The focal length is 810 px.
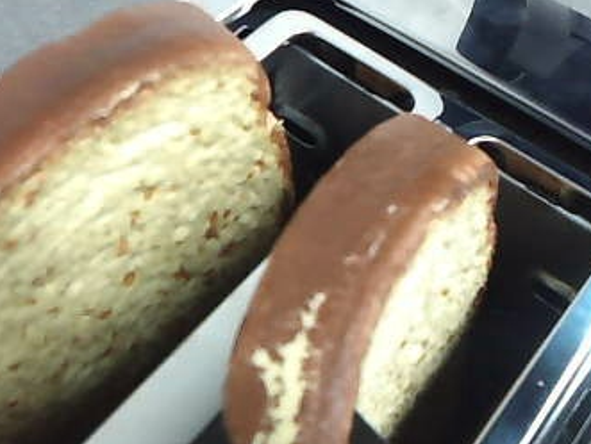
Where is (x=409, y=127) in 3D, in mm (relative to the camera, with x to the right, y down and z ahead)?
(17, -14, 124)

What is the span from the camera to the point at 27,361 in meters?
0.14

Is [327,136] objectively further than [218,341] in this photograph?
Yes

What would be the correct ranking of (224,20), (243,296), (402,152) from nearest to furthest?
(402,152)
(243,296)
(224,20)

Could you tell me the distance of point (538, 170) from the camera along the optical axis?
0.596 ft

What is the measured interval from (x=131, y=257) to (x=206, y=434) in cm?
5.7

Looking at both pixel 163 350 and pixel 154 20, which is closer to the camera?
pixel 154 20

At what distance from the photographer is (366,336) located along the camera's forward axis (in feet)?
0.32

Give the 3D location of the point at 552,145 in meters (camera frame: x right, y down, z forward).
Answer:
(0.059, -0.018, 0.187)

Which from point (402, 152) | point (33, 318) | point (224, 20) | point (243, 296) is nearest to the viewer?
point (402, 152)

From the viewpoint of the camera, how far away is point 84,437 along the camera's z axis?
169 millimetres

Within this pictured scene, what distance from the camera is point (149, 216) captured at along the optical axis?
15.3 centimetres

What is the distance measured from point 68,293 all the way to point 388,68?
0.10 meters

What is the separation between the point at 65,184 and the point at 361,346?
0.06 m

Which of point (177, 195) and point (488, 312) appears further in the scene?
point (488, 312)

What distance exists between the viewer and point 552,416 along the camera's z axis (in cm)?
14.9

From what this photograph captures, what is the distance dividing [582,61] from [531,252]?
0.05m

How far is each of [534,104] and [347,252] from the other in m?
0.11

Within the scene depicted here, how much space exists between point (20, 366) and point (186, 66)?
0.201ft

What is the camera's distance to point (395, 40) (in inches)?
7.90

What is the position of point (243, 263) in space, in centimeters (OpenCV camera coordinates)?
(-1.2, 1.0, 18.9)

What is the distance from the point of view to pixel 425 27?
0.665 feet

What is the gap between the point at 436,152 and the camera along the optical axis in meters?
0.12
